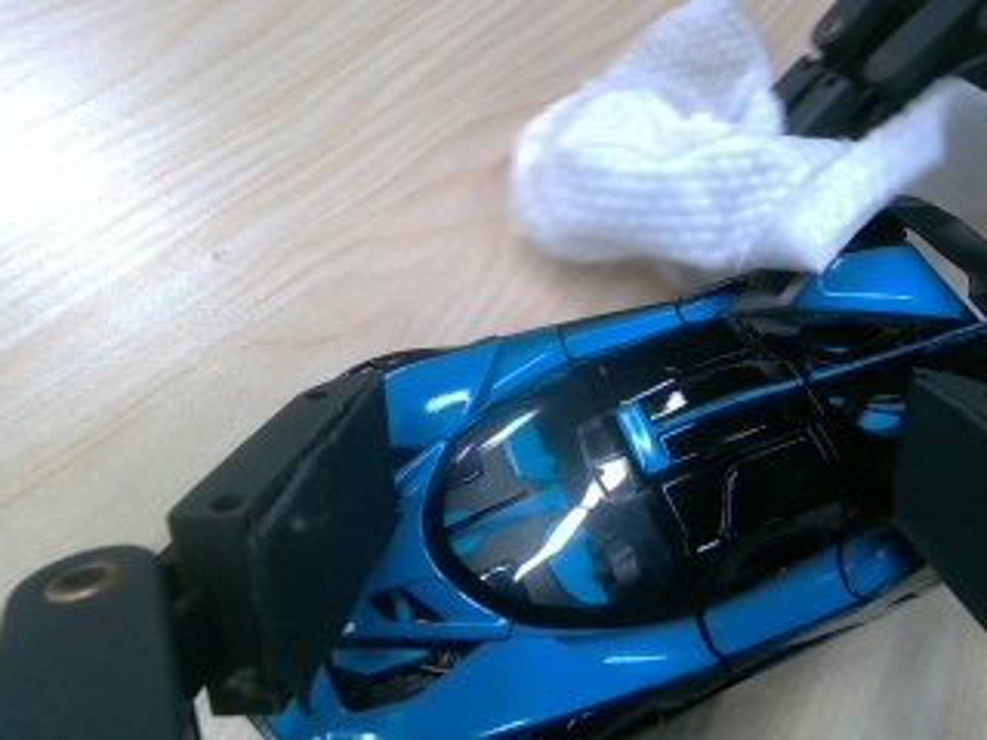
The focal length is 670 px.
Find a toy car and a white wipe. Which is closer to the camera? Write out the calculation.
Toy car: at (646, 538), depth ≈ 9.4 cm
White wipe: at (664, 177), depth ≈ 14.0 cm
Comparison: 9.4 < 14.0
Closer: toy car
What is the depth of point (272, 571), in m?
0.061
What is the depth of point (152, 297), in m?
0.145
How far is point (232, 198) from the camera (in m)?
0.166
